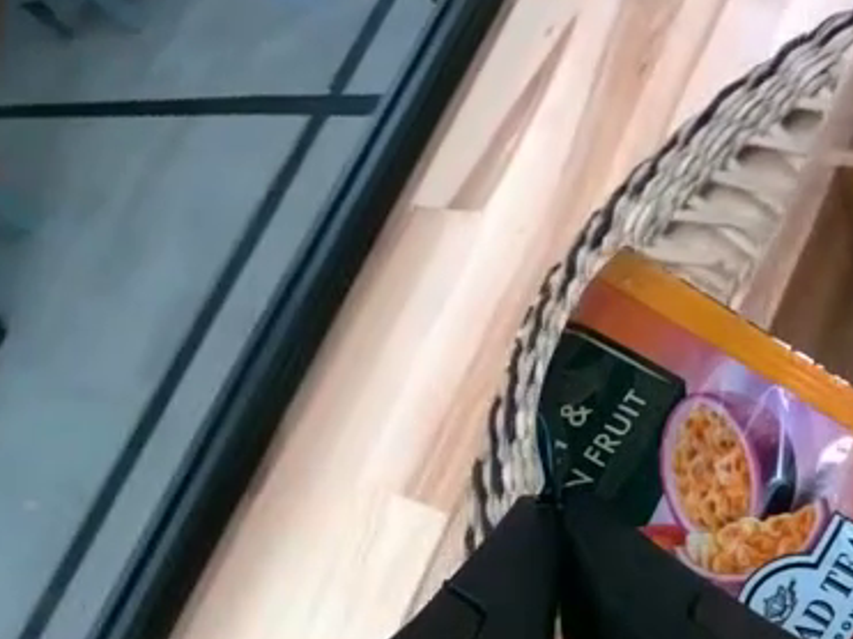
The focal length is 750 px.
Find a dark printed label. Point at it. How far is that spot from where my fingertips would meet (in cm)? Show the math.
Where the fingertips would meet: at (560, 529), depth: about 11.0 cm
Dark printed label: at (612, 394), depth: about 10.6 cm
Forward = object depth - fingertip depth = 10.6 - 11.0 = -0.4 cm
Right of the fingertips: about 0.7 cm
Down from the fingertips: about -2.0 cm
Straight-line distance = sqrt(forward^2 + right^2 + down^2) = sqrt((-0.4)^2 + 0.7^2 + (-2.0)^2) = 2.2 cm
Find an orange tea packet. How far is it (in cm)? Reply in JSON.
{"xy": [792, 488], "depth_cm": 10.6}
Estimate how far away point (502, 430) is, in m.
0.247
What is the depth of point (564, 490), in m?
0.107
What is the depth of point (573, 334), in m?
0.105
